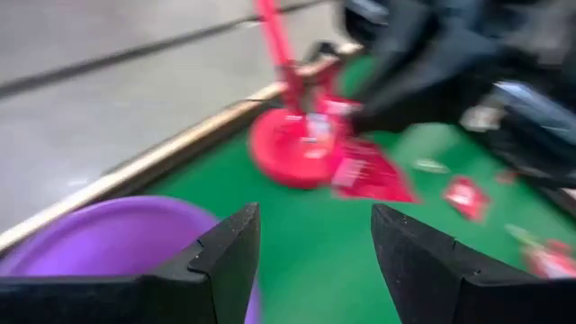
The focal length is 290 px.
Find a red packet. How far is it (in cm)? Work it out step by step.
Position in the image: (464, 196)
Edge pixels: (450, 181), (483, 214)
Size in the image = sqrt((483 - 450)**2 + (214 - 181)**2) = 47 px
Actual size ~ 8.6 cm
Depth = focal length * actual size / size in the image = 290 * 8.6 / 47 = 53.1 cm
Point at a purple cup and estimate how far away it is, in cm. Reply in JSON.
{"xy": [117, 238], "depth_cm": 24.7}
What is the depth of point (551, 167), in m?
0.153
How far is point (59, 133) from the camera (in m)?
1.215
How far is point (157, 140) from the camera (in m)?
1.337
